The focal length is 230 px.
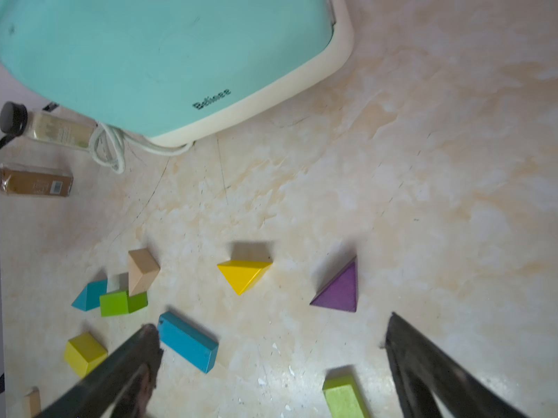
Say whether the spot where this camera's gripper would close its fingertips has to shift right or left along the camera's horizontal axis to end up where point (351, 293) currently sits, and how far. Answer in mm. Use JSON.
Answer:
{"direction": "right", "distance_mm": 66}

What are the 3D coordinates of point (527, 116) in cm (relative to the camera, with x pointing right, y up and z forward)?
(20.3, 7.1, 19.3)

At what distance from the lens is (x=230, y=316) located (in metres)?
0.29

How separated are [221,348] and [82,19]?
1.047ft

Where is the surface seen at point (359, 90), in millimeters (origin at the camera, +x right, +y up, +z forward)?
(83, 116, 243)

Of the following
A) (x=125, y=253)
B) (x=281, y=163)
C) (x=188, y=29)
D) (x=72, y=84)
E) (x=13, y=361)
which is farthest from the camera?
(x=13, y=361)

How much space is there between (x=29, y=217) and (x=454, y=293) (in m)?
0.74

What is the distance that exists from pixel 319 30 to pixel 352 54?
0.235 feet

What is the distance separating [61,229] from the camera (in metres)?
0.44

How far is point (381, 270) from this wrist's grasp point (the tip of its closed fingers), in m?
0.17

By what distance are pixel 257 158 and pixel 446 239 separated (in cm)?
20.8

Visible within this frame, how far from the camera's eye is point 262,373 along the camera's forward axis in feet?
0.90

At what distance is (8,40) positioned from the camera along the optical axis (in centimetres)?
15.4

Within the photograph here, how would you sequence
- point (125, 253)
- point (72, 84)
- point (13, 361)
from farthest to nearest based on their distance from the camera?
point (13, 361), point (125, 253), point (72, 84)

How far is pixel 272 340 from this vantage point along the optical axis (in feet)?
0.89

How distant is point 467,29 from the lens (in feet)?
0.69

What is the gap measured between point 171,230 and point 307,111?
23.9 cm

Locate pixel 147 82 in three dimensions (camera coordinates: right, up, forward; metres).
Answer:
(-0.115, 0.103, 0.200)

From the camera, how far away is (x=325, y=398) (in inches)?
9.08

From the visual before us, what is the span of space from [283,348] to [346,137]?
0.23 meters

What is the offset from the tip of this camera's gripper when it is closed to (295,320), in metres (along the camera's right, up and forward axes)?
(0.019, -0.066, 0.164)

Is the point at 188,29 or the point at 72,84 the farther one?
the point at 72,84

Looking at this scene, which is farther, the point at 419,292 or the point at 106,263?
the point at 106,263

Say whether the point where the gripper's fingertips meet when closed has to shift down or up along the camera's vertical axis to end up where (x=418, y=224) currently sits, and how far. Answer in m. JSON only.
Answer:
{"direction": "up", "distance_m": 0.035}

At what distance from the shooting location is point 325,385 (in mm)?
238

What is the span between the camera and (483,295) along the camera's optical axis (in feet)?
0.66

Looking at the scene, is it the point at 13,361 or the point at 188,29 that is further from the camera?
the point at 13,361
